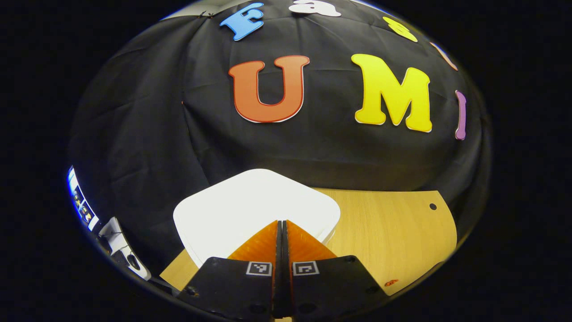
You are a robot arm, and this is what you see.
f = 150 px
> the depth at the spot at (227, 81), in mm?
438 millimeters
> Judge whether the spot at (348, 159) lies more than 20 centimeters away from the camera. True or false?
True
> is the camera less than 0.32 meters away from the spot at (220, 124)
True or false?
False
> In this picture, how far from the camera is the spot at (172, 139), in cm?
49.8 centimeters
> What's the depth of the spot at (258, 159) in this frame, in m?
0.562 meters
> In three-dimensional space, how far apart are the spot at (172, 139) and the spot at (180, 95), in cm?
24.3 centimeters
